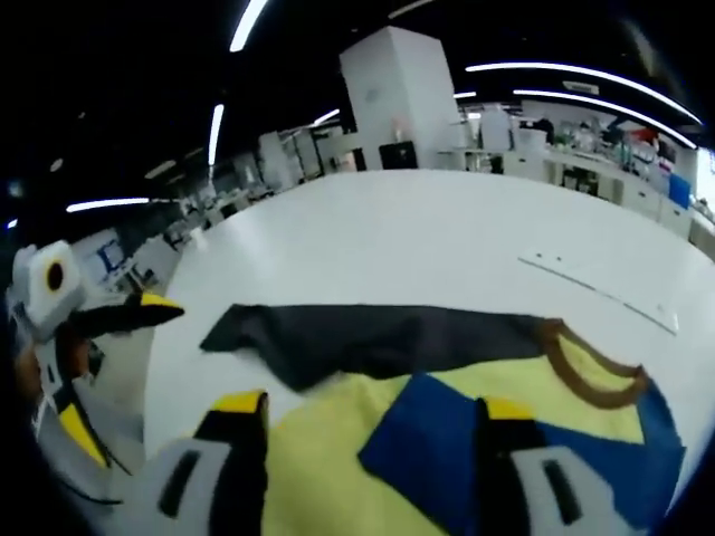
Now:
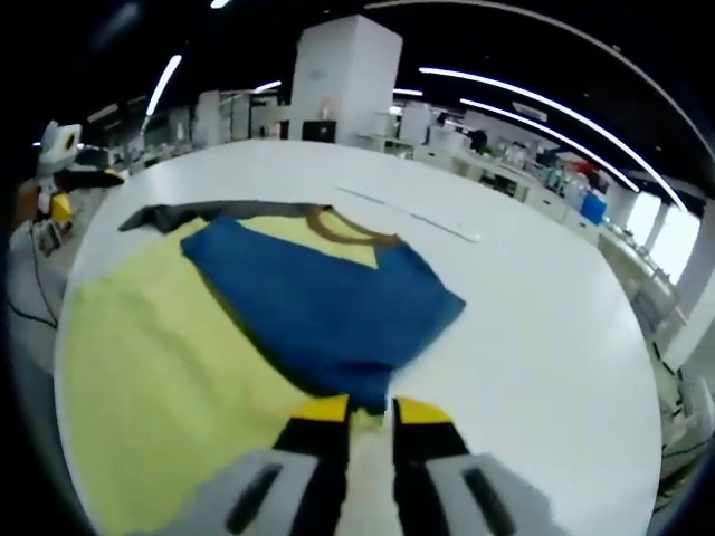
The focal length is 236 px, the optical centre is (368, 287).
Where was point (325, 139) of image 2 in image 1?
[409, 163]
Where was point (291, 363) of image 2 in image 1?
out of view
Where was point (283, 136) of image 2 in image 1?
[360, 167]
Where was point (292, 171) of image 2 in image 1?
[436, 228]
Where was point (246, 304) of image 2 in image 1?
out of view
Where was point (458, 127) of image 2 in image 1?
[522, 121]
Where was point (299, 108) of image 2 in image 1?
[368, 134]
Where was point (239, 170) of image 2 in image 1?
[354, 229]
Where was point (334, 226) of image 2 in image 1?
[588, 370]
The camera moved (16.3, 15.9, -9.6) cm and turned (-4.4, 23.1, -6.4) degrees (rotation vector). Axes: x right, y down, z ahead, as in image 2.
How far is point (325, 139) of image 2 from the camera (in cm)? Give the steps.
In image 1: (409, 163)
Lens distortion: too large to triangulate
Estimated depth ≈ 226.6 cm
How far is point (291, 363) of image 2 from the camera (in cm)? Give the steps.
In image 1: out of view, so can't triangulate
Estimated depth ≈ 13.8 cm
